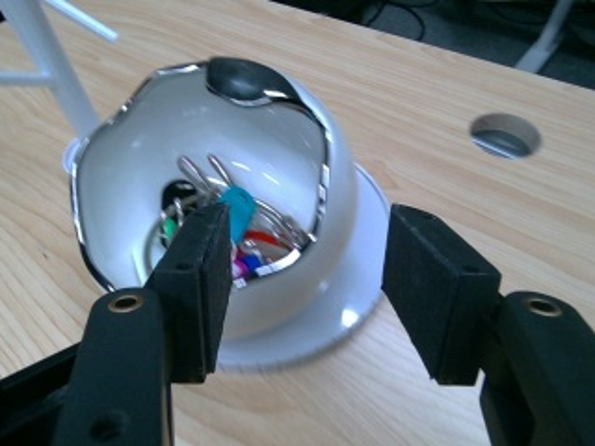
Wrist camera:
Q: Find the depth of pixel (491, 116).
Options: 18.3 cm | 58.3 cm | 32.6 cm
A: 32.6 cm
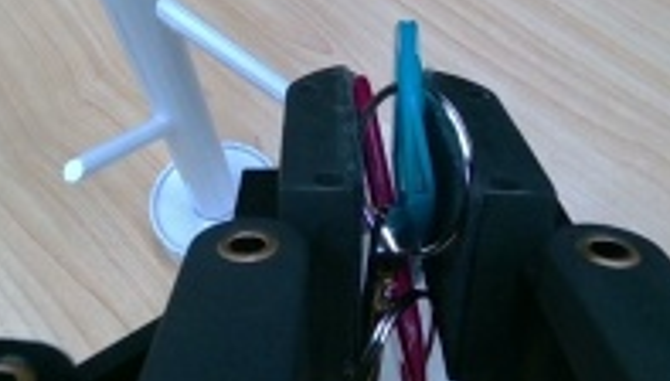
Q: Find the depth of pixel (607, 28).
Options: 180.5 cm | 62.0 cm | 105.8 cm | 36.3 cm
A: 36.3 cm
